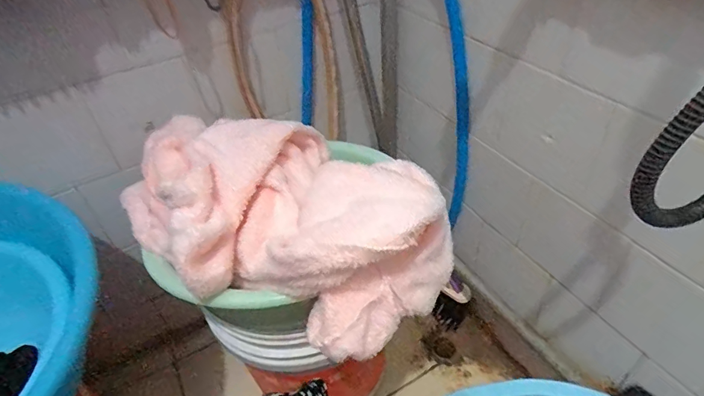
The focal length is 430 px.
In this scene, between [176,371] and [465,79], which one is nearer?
[465,79]

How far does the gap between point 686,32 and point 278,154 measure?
0.421 m

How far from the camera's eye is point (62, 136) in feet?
2.001

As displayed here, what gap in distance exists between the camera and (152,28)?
57.6cm

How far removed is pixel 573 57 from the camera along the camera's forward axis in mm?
484

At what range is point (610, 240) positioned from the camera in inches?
21.01

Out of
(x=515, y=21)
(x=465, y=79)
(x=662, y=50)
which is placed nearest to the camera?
(x=662, y=50)

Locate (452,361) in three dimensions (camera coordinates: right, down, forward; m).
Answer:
(0.208, 0.338, 0.881)

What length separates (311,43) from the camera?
2.365 feet

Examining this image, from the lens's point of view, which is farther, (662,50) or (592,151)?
(592,151)

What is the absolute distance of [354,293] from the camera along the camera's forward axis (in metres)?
0.411

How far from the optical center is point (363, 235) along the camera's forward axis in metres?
0.374

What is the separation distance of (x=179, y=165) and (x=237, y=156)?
64mm

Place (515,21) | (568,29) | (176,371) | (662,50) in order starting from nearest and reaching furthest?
(662,50)
(568,29)
(515,21)
(176,371)

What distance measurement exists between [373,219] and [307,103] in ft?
1.531

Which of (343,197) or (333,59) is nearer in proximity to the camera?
(343,197)

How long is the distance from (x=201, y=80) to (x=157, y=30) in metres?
0.129

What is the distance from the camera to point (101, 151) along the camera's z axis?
645 millimetres

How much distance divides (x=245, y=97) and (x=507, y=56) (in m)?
0.437

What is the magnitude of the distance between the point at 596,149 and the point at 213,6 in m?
0.524

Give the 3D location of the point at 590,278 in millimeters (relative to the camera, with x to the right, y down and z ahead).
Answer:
(332, 112, 592)

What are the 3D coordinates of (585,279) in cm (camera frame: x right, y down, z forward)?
(32.9, 11.5, 59.9)

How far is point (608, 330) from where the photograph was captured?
23.54 inches
